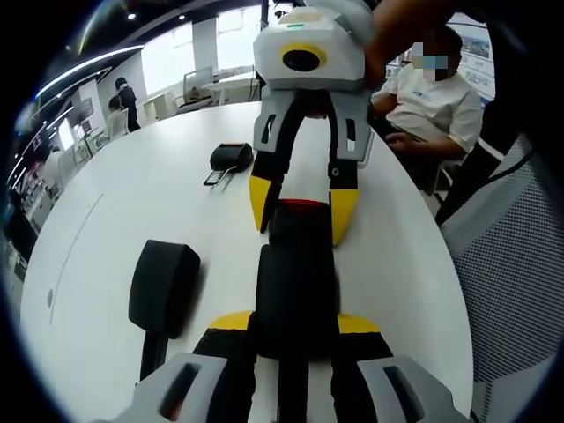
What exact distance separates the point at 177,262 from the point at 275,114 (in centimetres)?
14.3

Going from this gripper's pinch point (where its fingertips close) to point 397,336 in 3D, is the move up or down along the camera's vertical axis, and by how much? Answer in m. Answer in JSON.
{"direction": "down", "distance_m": 0.025}

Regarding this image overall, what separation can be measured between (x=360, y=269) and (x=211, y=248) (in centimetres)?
13.3

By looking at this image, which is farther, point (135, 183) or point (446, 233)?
point (135, 183)

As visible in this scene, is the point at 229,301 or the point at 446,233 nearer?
the point at 229,301

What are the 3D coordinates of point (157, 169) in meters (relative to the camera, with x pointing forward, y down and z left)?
(0.253, -0.101, 0.233)

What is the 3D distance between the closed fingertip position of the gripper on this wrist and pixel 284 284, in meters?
0.03

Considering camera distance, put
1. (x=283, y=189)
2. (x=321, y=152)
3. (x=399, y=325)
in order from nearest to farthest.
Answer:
1. (x=399, y=325)
2. (x=283, y=189)
3. (x=321, y=152)

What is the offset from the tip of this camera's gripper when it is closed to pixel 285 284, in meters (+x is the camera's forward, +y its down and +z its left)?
(-0.014, -0.027, 0.007)

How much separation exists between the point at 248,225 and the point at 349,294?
0.11 meters

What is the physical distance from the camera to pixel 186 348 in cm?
10.1

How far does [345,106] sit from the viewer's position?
0.12 m

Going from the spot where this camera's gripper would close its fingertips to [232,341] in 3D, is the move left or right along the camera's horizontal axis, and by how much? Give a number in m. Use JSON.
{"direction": "left", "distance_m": 0.031}

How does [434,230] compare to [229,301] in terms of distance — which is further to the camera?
[434,230]

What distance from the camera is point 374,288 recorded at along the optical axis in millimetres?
135

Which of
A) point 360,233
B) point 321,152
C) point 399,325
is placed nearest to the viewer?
point 399,325

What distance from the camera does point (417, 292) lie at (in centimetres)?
13.0

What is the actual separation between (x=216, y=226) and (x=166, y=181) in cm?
14.1

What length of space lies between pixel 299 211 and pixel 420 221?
14.9 centimetres

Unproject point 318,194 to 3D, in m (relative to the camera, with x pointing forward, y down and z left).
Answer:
(0.204, -0.037, -0.030)

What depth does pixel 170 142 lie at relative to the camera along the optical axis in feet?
1.07

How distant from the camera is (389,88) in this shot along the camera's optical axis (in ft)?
2.18

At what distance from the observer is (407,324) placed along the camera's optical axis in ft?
0.37

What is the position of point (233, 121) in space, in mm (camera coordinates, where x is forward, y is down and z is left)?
(375, -251, 137)

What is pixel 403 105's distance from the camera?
2.046 ft

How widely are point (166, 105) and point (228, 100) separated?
2002mm

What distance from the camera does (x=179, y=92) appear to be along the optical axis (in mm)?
2639
